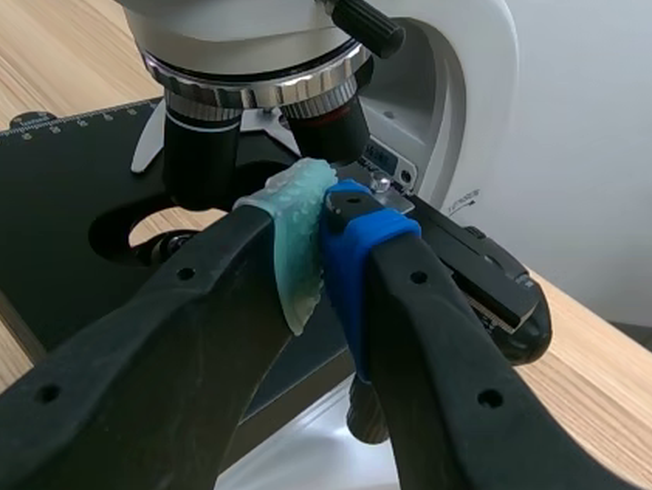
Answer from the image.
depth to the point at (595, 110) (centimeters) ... 116.8
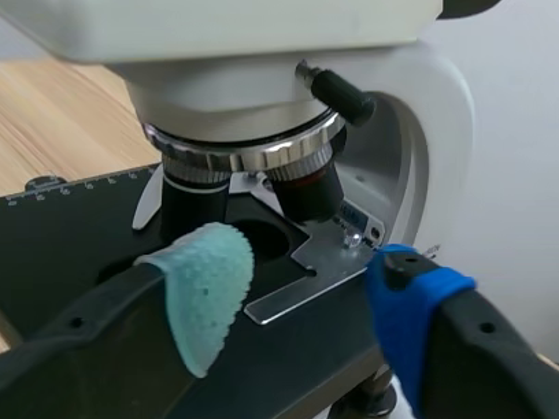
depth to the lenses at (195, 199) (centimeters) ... 19.4
